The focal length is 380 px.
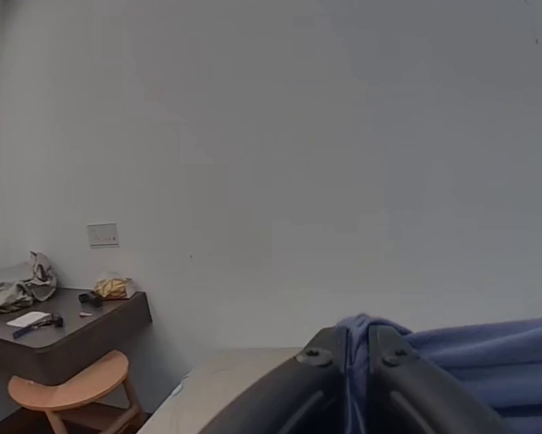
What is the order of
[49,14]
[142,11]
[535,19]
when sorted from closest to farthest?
[535,19], [142,11], [49,14]

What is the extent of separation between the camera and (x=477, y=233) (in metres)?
1.163

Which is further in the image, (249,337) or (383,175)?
(249,337)

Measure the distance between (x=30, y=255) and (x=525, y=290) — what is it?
6.993ft

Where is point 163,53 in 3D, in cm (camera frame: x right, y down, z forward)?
(-45.6, -63.5, 140.7)

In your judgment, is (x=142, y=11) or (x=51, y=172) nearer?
(x=142, y=11)

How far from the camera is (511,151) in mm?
1087

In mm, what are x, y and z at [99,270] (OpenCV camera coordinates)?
(-784, 254, 1638)

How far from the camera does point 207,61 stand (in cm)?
135.7

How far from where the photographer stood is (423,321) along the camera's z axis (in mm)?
1262

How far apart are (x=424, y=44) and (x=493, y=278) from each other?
2.853ft

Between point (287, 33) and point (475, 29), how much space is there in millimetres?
682

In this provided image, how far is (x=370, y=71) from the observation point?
3.911 ft

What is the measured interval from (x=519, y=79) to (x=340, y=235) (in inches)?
33.31

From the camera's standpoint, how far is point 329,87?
48.83 inches

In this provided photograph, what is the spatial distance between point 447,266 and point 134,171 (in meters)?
1.258

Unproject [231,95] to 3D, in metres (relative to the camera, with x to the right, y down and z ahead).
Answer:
(-0.155, -0.440, 1.346)

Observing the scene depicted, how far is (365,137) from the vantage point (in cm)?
122.9

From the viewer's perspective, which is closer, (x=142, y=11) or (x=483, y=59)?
(x=483, y=59)

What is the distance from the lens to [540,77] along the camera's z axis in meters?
1.013

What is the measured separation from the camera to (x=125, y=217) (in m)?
1.551

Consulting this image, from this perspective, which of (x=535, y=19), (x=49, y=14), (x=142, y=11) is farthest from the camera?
(x=49, y=14)

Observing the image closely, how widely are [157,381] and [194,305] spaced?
1.582 ft
